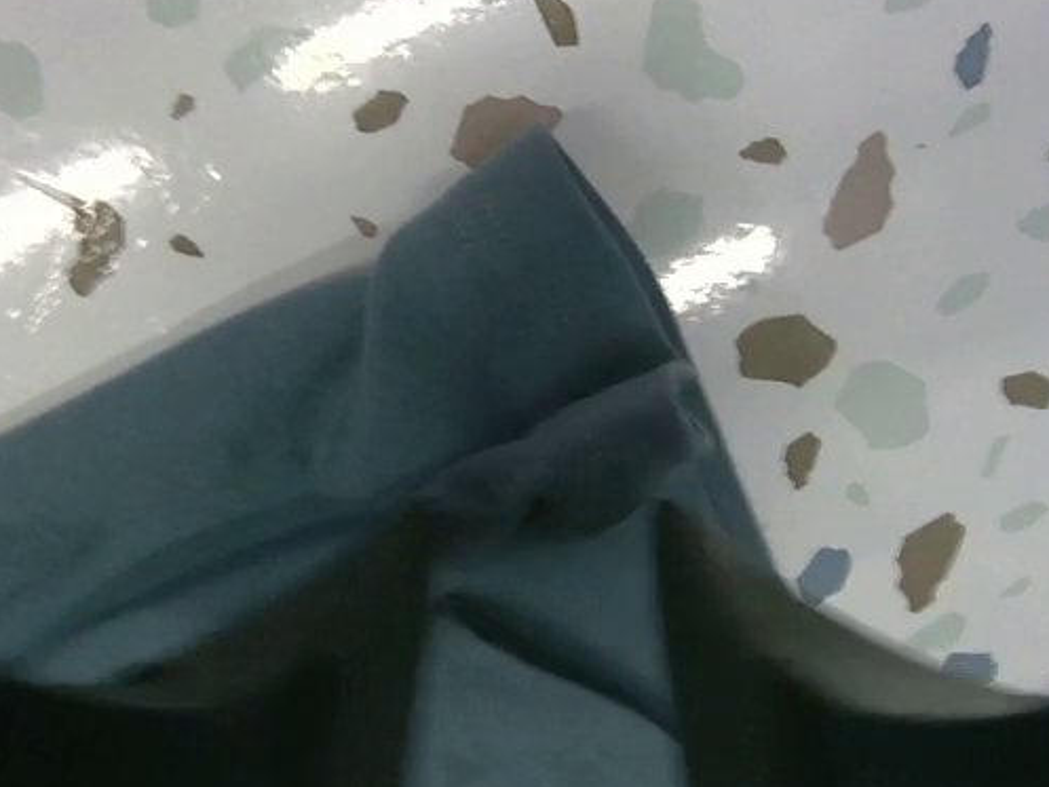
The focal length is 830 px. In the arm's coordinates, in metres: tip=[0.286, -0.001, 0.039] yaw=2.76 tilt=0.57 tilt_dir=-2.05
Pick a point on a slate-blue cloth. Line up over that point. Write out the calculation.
Slate-blue cloth: at (494, 376)
Spot straight below the gripper: (540, 501)
Offset right in the picture ≈ -0.008 m
Offset up in the picture ≈ 0.024 m
Picture right, in the arm's axes = (cos(yaw), sin(yaw)) = (cos(2.76), sin(2.76)) = (-0.928, 0.372)
Picture up, in the arm's axes = (-sin(yaw), cos(yaw)) = (-0.372, -0.928)
Move = offset right × picture right + offset up × picture up = -0.008 × (-0.928, 0.372) + 0.024 × (-0.372, -0.928) = (-0.002, -0.025) m
New position = tip + move = (0.286, -0.001) + (-0.002, -0.025) = (0.284, -0.026) m
Length of the move = √((-0.002)² + (-0.025)²) = 0.025 m
Lined up before the move (within 0.02 m)? 0.025 ≥ 0.02, so no
